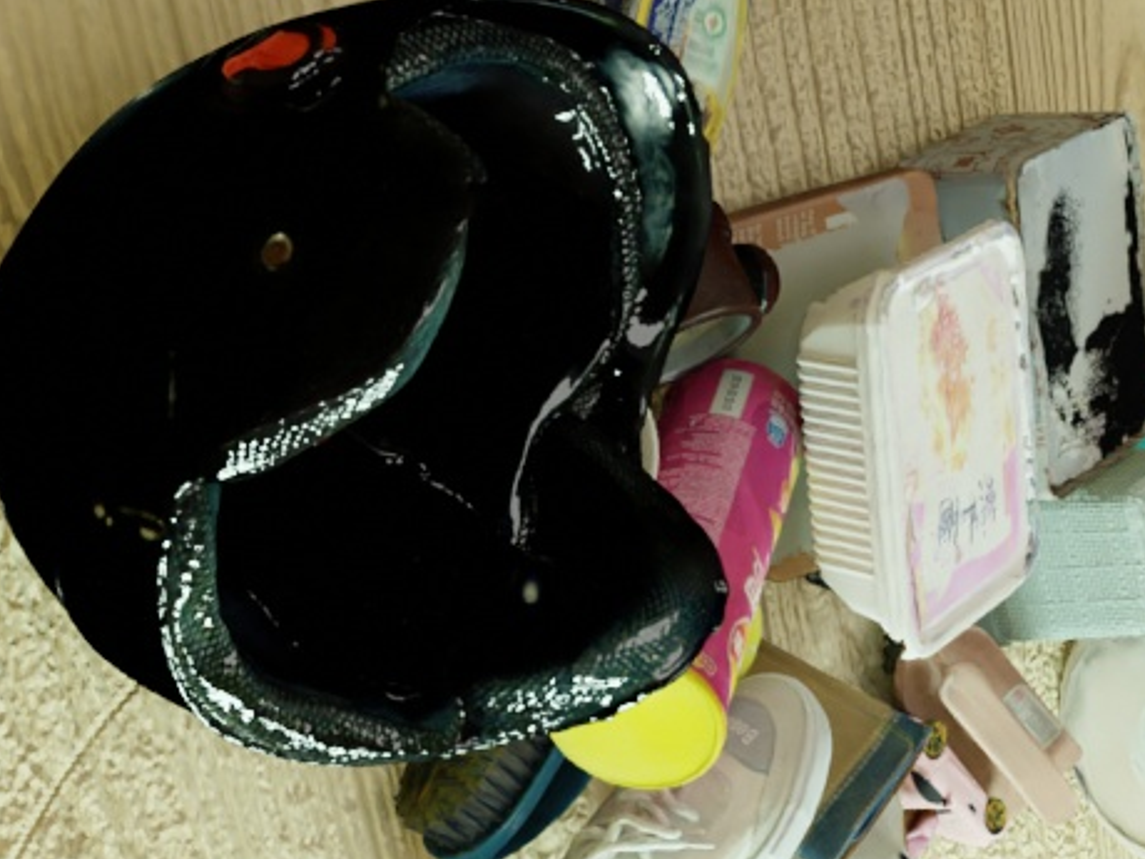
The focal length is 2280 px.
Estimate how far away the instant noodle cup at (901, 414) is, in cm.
102.3
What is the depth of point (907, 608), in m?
1.18
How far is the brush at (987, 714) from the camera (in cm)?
118.8
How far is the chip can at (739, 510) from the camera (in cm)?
95.5
